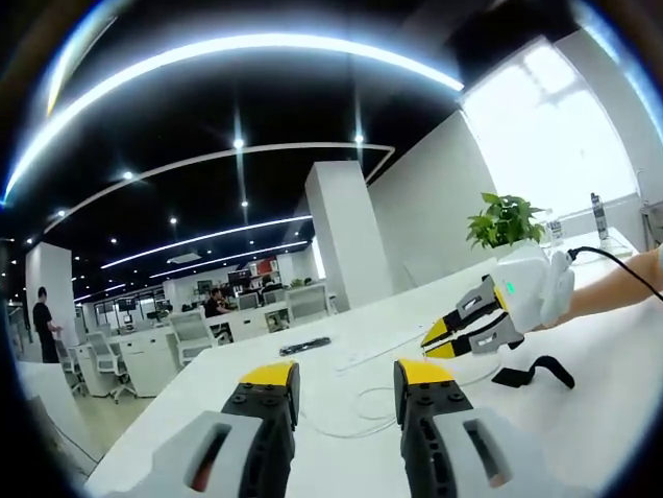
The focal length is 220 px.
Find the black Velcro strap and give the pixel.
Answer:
(532, 372)

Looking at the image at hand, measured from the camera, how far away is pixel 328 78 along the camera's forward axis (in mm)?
1824

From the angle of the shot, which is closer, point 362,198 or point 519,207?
point 519,207

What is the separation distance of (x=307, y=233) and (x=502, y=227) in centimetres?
439.3

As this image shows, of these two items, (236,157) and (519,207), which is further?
(236,157)

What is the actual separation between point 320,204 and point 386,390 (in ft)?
9.593

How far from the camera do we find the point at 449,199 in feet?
8.217

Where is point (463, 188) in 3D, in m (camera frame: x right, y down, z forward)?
(1.582, -0.759, 2.268)

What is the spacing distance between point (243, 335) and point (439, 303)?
6.495 ft

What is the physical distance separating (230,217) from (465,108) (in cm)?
457.3

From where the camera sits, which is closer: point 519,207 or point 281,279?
point 519,207

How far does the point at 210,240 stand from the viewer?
4752 millimetres

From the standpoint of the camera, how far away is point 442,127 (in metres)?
2.303

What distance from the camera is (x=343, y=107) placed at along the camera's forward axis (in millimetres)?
2288

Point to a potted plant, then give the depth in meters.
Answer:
(506, 222), 0.684 meters

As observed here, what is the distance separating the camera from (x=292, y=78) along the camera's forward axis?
1.749 metres

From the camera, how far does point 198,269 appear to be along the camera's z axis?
5.023 metres

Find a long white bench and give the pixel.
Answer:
[623, 405]

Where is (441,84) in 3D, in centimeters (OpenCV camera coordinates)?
(124.0, -196.3, 180.9)

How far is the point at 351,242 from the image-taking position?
9.629 ft
